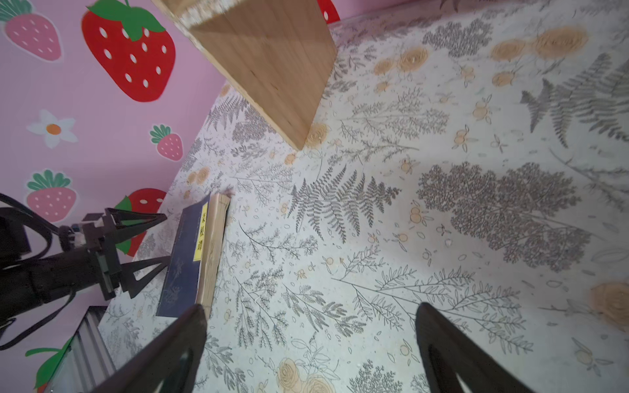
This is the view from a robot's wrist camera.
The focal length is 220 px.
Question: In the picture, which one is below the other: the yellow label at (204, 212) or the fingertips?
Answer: the fingertips

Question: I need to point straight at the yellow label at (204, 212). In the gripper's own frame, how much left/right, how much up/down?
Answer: left: 7.3 inches; down: 4.7 inches

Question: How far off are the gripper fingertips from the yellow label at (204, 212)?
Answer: 13.9 inches

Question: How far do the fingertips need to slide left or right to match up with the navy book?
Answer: left: 8.3 inches

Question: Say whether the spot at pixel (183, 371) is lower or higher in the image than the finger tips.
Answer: lower

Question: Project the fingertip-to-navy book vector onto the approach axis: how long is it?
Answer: 7.7 inches

